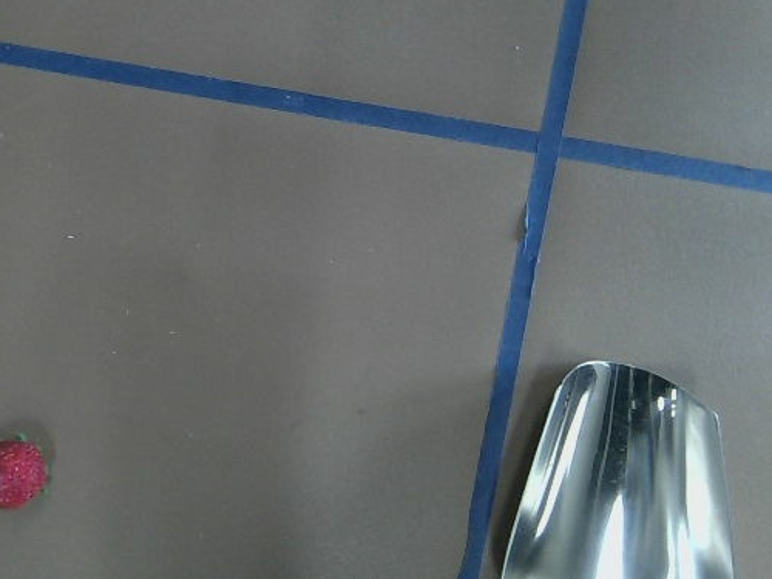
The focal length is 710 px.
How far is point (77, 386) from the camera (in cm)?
34.1
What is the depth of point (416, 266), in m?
0.333
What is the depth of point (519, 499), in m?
0.333
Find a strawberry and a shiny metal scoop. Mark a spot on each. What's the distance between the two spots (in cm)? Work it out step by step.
Strawberry: at (8, 468), depth ≈ 32.1 cm
Shiny metal scoop: at (619, 548), depth ≈ 31.3 cm
Offset across the image ≈ 27.5 cm
Depth offset = 32.1 - 31.3 = 0.8 cm
Straight-line distance = √(offset across the image² + depth offset²) = √(27.5² + 0.8²) = 27.5 cm
